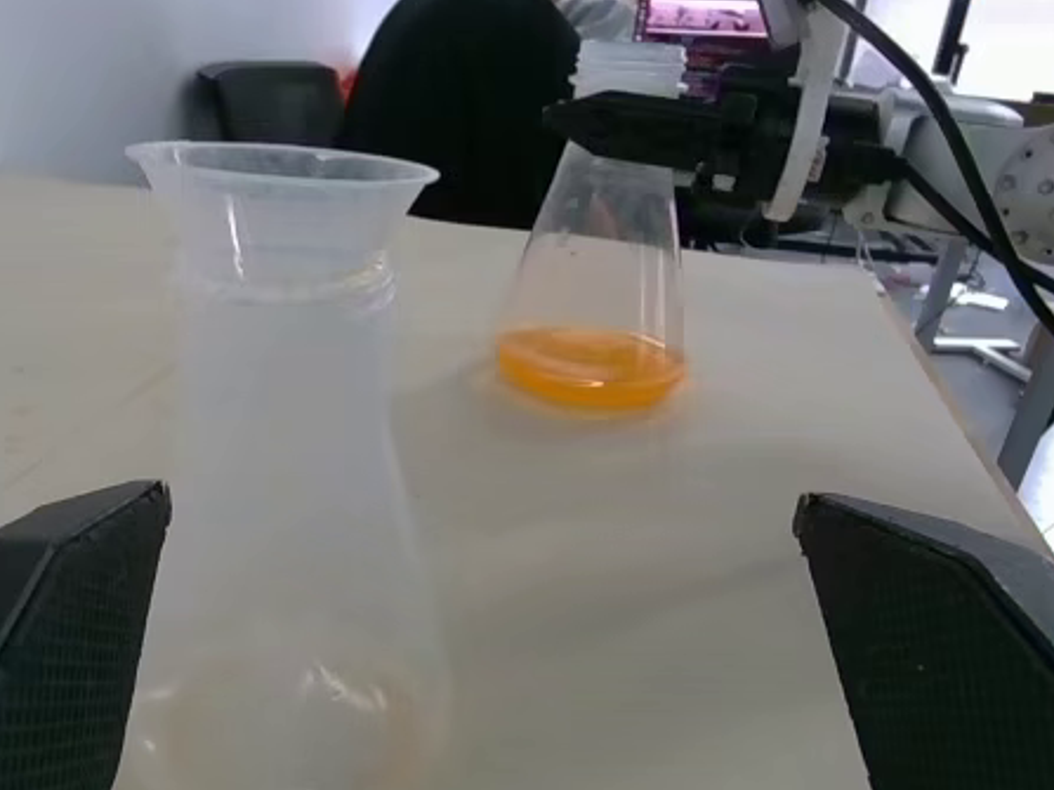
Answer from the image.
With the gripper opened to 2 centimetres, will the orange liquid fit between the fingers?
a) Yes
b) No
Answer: b) No
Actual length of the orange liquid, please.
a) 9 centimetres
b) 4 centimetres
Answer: a) 9 centimetres
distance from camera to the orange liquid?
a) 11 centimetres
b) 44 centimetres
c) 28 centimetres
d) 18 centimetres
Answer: b) 44 centimetres
